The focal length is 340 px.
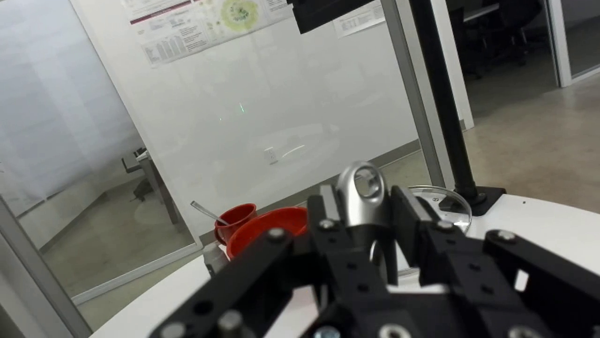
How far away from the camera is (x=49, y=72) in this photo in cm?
223.5

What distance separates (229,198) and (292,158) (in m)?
0.597

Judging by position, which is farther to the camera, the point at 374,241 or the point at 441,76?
the point at 441,76

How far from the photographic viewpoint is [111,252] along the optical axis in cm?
266.5

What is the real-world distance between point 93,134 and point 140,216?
695 mm

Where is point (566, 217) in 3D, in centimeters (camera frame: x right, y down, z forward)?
(38.0, 6.8, 49.1)

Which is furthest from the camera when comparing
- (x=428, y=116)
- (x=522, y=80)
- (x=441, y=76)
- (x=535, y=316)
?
(x=522, y=80)

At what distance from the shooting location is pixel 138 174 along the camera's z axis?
2.560 meters

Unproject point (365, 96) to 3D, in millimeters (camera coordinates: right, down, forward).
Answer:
(539, -590, 2821)

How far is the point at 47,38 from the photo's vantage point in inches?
86.19

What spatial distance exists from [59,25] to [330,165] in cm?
211.4

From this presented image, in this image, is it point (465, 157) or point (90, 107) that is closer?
point (465, 157)

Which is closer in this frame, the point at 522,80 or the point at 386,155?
the point at 386,155

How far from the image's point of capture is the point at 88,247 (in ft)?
8.552

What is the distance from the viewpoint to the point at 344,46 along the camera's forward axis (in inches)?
105.19

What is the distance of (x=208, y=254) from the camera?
0.656m

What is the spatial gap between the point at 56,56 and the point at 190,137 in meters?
0.965

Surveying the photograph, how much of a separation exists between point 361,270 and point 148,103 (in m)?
2.606

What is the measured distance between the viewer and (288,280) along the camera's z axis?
0.118 metres

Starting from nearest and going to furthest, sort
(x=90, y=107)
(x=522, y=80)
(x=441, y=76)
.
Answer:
(x=441, y=76) < (x=90, y=107) < (x=522, y=80)

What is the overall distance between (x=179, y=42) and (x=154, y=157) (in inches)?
32.65

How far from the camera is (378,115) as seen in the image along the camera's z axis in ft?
9.496

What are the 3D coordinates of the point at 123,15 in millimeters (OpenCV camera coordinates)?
(-1150, -999, 2248)
